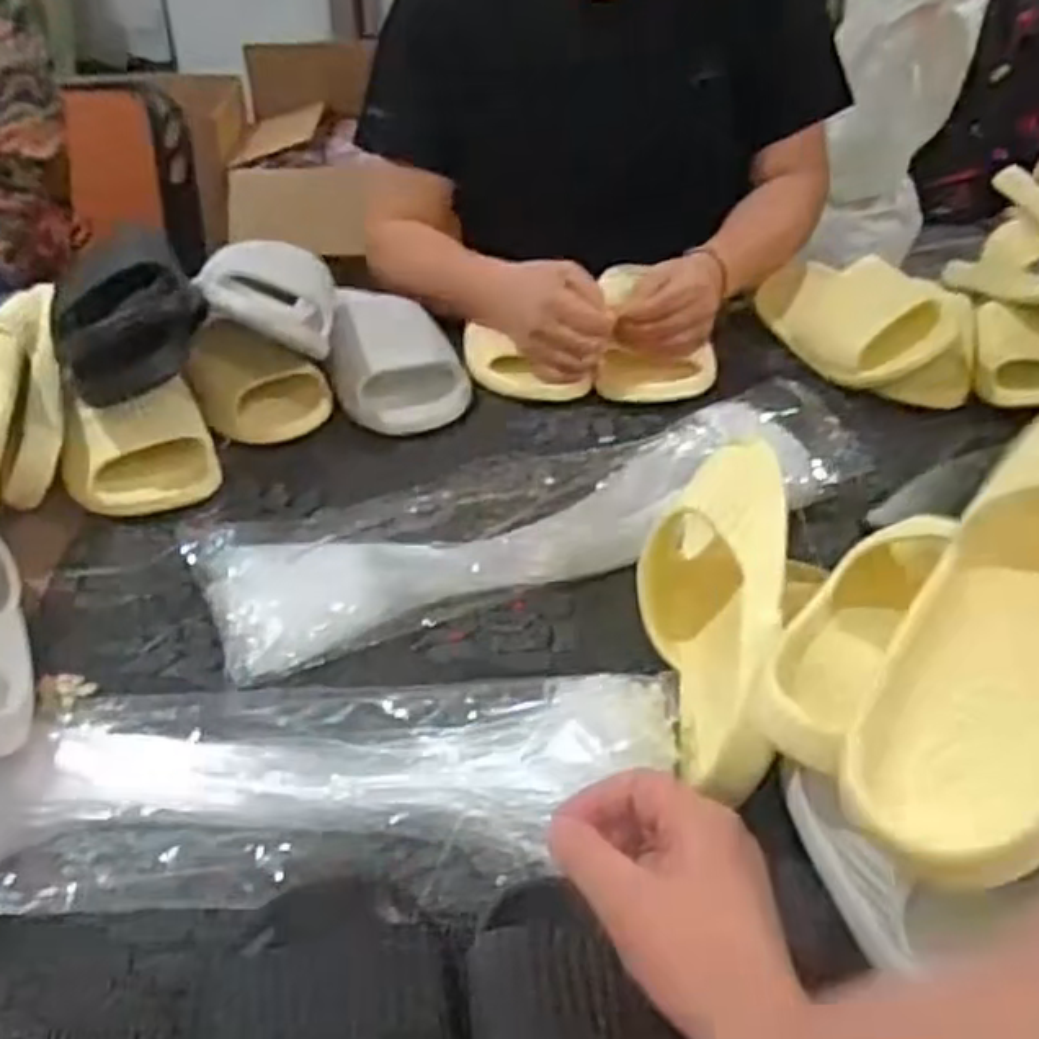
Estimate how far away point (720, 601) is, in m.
0.55
